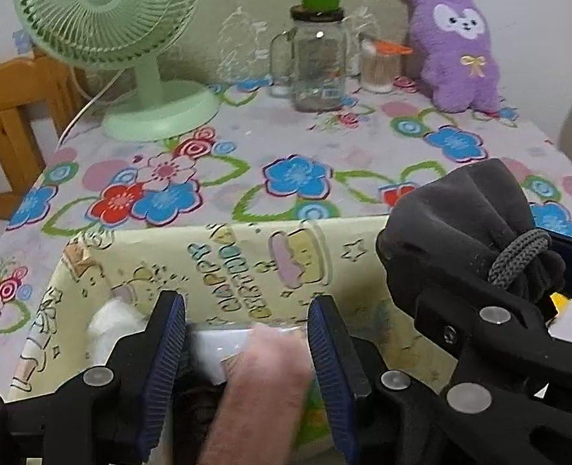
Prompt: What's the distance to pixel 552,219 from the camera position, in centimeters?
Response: 36.0 cm, roughly.

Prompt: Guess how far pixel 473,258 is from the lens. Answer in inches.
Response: It's 4.0 in away.

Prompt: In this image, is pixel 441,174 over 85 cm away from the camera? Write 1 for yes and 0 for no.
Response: 0

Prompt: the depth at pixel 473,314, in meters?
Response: Its depth is about 0.084 m.

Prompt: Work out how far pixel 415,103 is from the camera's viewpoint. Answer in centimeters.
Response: Estimated at 55.7 cm.

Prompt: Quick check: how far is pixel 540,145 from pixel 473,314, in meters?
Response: About 0.521 m, straight-line.

